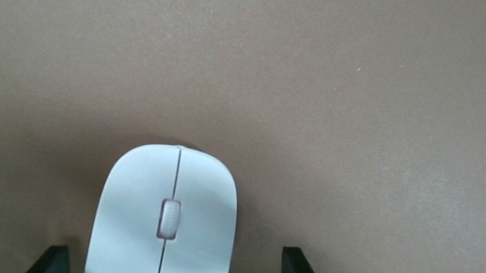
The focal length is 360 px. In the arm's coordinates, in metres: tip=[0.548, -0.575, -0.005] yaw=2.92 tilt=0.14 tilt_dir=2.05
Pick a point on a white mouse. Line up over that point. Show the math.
White mouse: at (162, 238)
Spot straight below the gripper: (176, 255)
Error right in the image ≈ -0.005 m
Error up in the image ≈ 0.014 m
Image right, in the arm's axes = (cos(yaw), sin(yaw)) = (cos(2.92), sin(2.92)) = (-0.976, 0.220)
Image up, in the arm's axes = (-sin(yaw), cos(yaw)) = (-0.220, -0.976)
Move = error right × image right + error up × image up = -0.005 × (-0.976, 0.220) + 0.014 × (-0.220, -0.976) = (0.002, -0.015) m
Target = tip + move = (0.548, -0.575) + (0.002, -0.015) = (0.550, -0.590) m
Length of the move = √(0.002² + (-0.015)²) = 0.015 m
Lined up before the move (within 0.02 m)? 0.015 < 0.02, so yes
